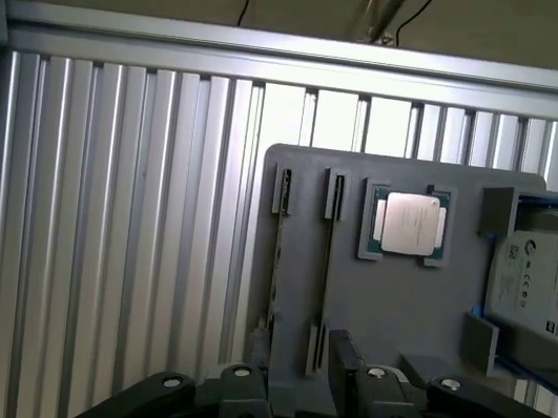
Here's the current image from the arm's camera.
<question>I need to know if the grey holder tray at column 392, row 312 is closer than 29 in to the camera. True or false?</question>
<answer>True</answer>
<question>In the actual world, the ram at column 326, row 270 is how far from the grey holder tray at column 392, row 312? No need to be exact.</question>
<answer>2 in</answer>
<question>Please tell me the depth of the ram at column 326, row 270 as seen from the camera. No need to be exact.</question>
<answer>12 in</answer>
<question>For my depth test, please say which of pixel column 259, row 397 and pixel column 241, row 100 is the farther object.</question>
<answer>Pixel column 241, row 100</answer>
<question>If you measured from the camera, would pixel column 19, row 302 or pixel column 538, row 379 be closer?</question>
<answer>Pixel column 538, row 379</answer>
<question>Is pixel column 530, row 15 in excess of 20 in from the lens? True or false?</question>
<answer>True</answer>
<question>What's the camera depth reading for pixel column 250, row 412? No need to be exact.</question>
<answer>3 in</answer>
